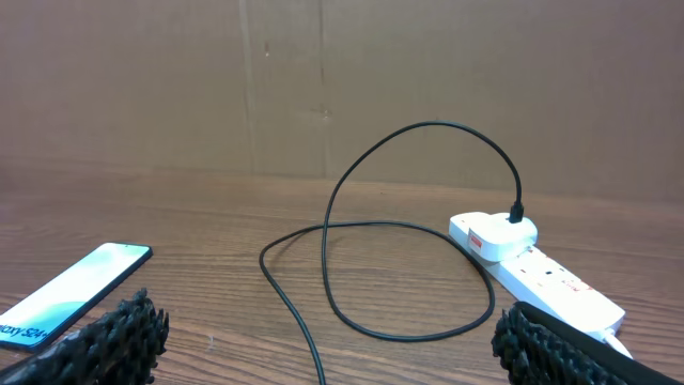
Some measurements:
- If I'm looking through this camera, how far away is the phone?
Options: 62.9 centimetres | 33.8 centimetres | 117.2 centimetres | 218.1 centimetres
- 33.8 centimetres
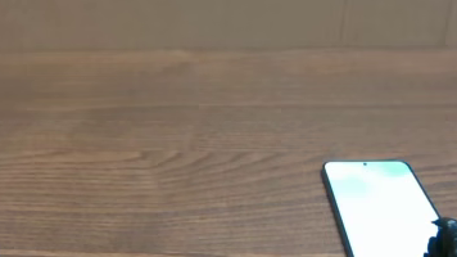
- If I'm looking through this camera, how far away is the phone?
Options: 47.1 centimetres | 104.6 centimetres | 31.6 centimetres | 70.2 centimetres
- 31.6 centimetres
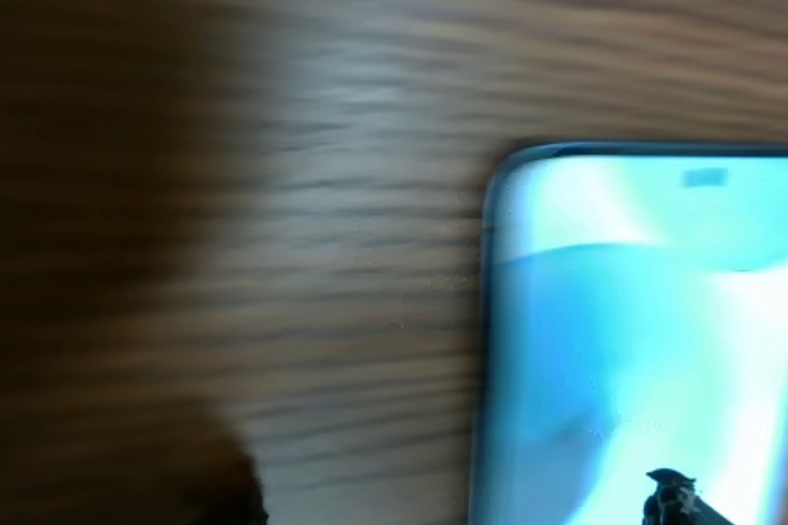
- If I'm looking through this camera, how far away is the phone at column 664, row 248?
Options: 10.8 centimetres | 15.3 centimetres
- 10.8 centimetres
